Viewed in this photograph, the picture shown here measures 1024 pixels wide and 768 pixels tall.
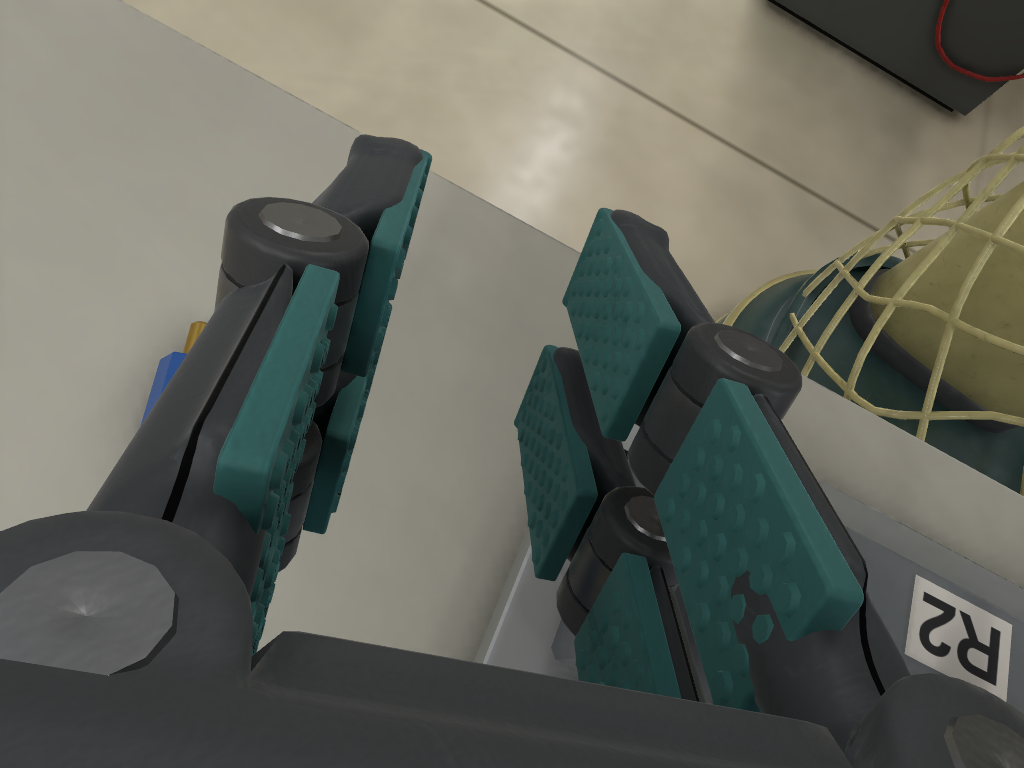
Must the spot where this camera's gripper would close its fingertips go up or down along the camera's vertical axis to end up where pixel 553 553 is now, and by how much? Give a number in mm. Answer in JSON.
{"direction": "down", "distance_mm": 34}

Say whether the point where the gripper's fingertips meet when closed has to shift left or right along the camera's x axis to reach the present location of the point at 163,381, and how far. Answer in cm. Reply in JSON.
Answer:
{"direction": "left", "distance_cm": 8.4}

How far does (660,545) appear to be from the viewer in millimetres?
105

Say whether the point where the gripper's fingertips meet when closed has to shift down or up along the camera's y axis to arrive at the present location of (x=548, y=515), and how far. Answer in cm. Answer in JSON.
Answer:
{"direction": "down", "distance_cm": 2.9}

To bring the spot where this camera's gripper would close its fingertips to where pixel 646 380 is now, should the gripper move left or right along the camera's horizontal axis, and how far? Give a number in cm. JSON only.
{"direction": "right", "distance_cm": 2.5}

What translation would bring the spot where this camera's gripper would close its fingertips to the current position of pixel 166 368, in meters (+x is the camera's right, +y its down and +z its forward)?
(-0.084, 0.003, 0.062)

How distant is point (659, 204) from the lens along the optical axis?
4.423 ft

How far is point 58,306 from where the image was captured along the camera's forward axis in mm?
201

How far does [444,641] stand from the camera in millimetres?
200

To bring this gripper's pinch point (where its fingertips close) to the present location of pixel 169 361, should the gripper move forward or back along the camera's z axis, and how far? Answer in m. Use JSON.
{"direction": "forward", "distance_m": 0.063}

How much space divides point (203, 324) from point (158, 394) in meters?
0.024

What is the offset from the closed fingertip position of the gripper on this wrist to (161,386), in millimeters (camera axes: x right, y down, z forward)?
(-84, 8, 60)

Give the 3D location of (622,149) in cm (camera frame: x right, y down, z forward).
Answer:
(20.6, -43.7, 137.0)

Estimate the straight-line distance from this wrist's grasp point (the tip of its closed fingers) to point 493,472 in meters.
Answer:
0.098

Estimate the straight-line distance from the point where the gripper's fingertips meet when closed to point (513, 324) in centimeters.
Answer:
11.3

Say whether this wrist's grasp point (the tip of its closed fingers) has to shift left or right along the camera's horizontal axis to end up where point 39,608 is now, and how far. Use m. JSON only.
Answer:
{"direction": "left", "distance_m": 0.017}

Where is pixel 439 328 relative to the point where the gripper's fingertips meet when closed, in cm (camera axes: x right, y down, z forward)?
(-1.7, -1.1, 10.4)

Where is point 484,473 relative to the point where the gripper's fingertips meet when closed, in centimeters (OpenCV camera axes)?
(-0.2, 3.4, 9.1)
